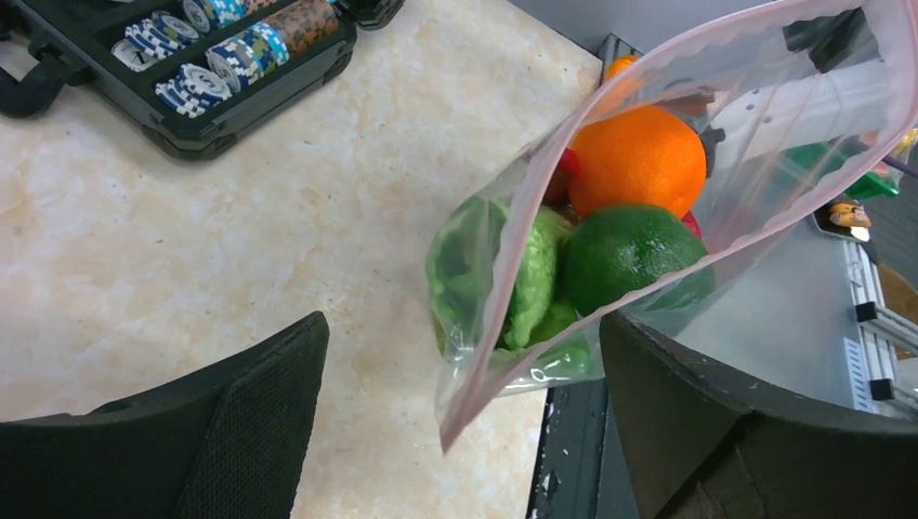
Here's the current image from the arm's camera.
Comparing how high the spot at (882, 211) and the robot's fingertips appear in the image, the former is higher.
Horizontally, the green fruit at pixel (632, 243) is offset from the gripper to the right.
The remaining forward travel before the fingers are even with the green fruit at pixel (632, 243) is 5.3 cm.
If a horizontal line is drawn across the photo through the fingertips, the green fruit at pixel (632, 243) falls above it.
